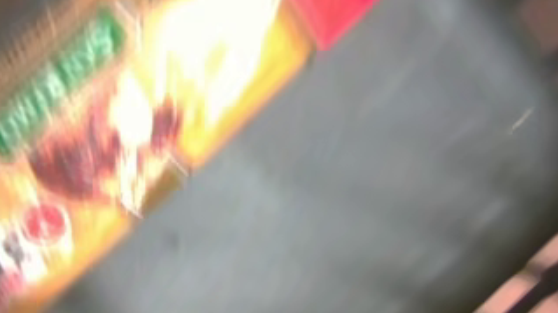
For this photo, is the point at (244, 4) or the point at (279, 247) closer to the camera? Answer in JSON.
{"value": "point at (244, 4)"}

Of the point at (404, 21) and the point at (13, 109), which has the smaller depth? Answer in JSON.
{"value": "point at (13, 109)"}

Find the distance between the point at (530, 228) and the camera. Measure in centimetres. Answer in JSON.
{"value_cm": 26.7}

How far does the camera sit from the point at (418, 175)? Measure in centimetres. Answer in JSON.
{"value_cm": 27.1}

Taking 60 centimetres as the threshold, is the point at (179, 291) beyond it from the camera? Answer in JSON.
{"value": false}

